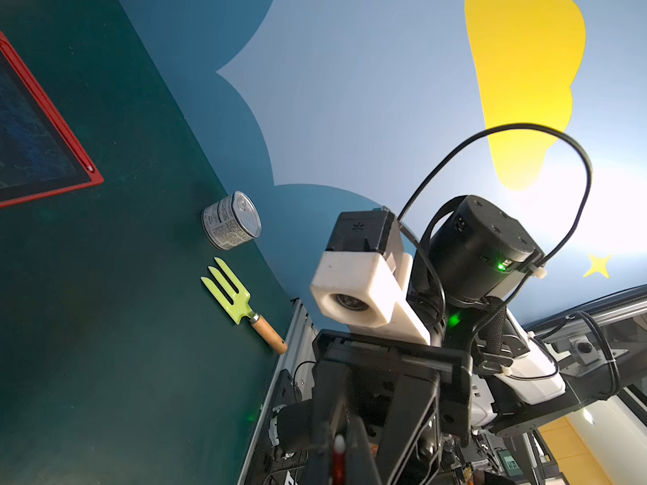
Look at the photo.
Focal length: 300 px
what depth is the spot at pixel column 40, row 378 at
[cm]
About 22 cm.
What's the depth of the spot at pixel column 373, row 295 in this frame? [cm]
About 13 cm.
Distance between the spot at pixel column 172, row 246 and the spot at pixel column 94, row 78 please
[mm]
About 206 mm.
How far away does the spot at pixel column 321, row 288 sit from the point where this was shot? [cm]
About 14 cm.
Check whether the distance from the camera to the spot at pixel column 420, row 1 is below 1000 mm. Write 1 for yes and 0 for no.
1
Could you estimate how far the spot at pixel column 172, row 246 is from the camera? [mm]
About 389 mm.
